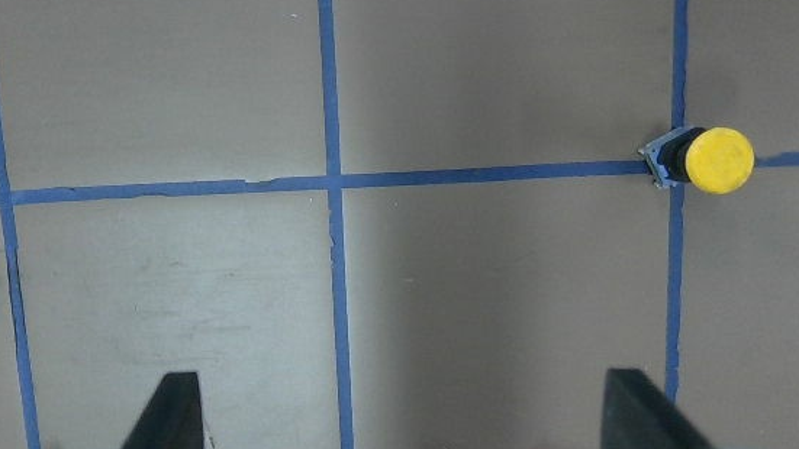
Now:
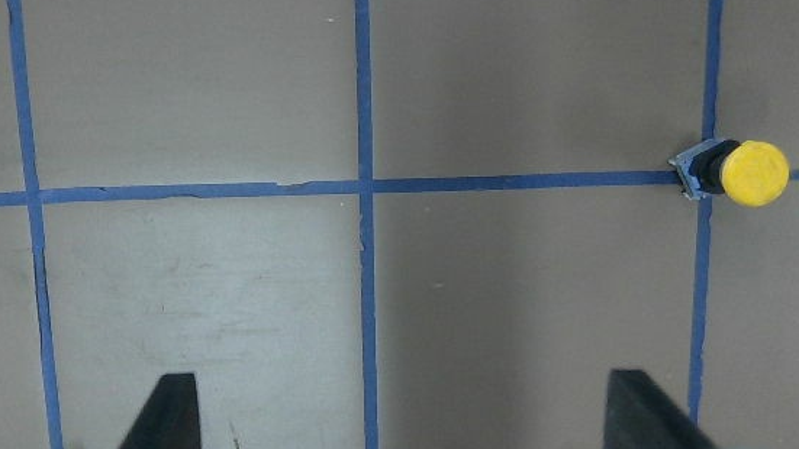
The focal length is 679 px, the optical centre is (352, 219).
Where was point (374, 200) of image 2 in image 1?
[343, 195]
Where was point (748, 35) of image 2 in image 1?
[716, 22]
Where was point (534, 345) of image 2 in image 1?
[507, 338]
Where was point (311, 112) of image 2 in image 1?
[277, 108]
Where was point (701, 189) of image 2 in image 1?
[669, 177]
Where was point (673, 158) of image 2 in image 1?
[642, 147]
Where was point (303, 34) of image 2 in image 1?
[268, 30]
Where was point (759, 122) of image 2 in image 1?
[728, 109]
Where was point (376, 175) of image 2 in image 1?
[344, 171]
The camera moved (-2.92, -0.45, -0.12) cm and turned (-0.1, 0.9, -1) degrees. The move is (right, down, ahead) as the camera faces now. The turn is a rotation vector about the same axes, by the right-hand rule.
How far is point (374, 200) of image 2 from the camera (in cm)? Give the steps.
In image 1: (343, 195)
Lens distortion: small
Without the rotation = (343, 195) rotated by (0.1, -0.9, 1) degrees = (333, 194)
Parallax in x = 333 - 374 = -41 px
Pixels from centre = 333 - 352 = -19 px
Depth = (focal length * move right - pixels from centre * move ahead) / parallax = (679 * (-2.92) - (-19) * (-0.12)) / (-41) = (-1982.68 - 2.28) / (-41) = -1984.96 / (-41) = 48.4 cm
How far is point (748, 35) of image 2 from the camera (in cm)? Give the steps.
In image 1: (716, 22)
Lens distortion: small
Without the rotation = (716, 22) rotated by (0.1, -0.9, 1) degrees = (706, 29)
Parallax in x = 706 - 748 = -42 px
Pixels from centre = 706 - 352 = 354 px
Depth = (focal length * move right - pixels from centre * move ahead) / parallax = (679 * (-2.92) - 354 * (-0.12)) / (-42) = (-1982.68 - (-42.48)) / (-42) = -1940.2 / (-42) = 46.2 cm
